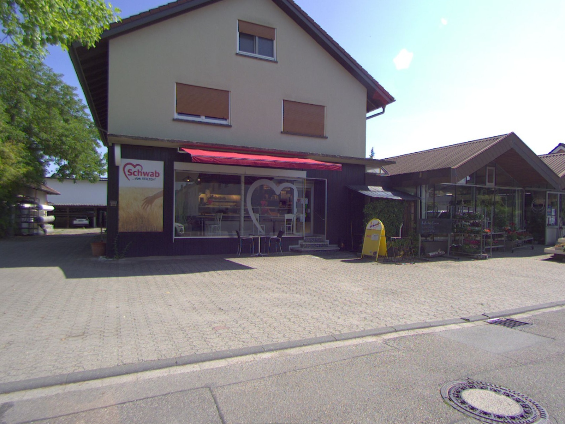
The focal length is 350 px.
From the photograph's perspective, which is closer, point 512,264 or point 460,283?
point 460,283

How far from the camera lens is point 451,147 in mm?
15618

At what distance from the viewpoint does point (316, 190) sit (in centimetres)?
1493

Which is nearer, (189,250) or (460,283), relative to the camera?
(460,283)

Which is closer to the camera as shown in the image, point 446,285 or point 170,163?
point 446,285

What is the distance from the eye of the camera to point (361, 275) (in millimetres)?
9212

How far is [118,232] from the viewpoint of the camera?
11121 mm

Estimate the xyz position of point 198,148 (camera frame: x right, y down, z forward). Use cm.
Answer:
(-287, -208, 1186)

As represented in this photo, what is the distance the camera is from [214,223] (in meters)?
13.0

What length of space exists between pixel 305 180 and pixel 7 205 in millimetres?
14621

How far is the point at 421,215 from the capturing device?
14.3 metres

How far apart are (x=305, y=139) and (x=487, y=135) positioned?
770 centimetres

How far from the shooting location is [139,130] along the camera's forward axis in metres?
11.3

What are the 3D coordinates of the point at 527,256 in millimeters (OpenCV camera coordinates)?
(9270, 1615, 13323)

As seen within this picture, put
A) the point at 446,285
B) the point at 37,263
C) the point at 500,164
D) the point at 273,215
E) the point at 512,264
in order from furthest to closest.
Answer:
1. the point at 500,164
2. the point at 273,215
3. the point at 512,264
4. the point at 37,263
5. the point at 446,285

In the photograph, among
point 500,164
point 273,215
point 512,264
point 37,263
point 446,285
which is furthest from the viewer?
point 500,164

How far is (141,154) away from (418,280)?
9.12 m

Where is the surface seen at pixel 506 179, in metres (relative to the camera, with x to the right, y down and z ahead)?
(10.60, -1.49, 16.62)

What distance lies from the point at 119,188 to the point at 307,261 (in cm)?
641

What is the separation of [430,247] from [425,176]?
291 centimetres

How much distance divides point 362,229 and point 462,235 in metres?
6.16

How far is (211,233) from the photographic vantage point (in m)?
14.9

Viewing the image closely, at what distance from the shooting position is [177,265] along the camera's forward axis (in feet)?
32.2
